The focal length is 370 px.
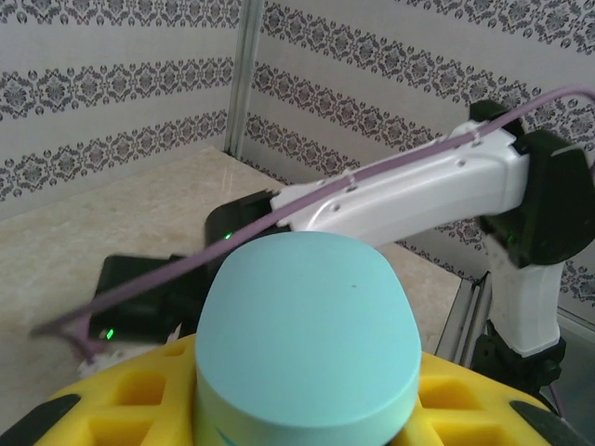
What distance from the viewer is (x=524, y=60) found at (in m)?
0.628

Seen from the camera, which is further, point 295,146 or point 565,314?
point 295,146

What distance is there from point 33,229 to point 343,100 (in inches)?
26.20

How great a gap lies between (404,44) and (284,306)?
0.783 metres

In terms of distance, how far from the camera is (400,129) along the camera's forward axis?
0.789m

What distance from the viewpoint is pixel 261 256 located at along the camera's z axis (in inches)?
3.17

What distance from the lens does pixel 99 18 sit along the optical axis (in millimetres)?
597

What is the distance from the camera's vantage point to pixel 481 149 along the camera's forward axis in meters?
0.258

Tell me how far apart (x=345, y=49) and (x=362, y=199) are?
64.3cm

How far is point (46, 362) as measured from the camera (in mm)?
440

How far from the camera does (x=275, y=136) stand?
0.972 m

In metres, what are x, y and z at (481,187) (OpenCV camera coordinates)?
(0.135, -0.028, 0.258)

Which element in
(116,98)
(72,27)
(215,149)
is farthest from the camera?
(215,149)

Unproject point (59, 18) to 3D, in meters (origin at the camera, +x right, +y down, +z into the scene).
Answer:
(-0.353, -0.317, 0.551)

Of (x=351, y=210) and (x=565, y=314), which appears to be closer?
(x=351, y=210)

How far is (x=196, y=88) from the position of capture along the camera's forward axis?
2.795 ft

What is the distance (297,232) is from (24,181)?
702mm

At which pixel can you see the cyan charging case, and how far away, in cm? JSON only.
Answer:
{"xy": [302, 335], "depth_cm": 6.1}
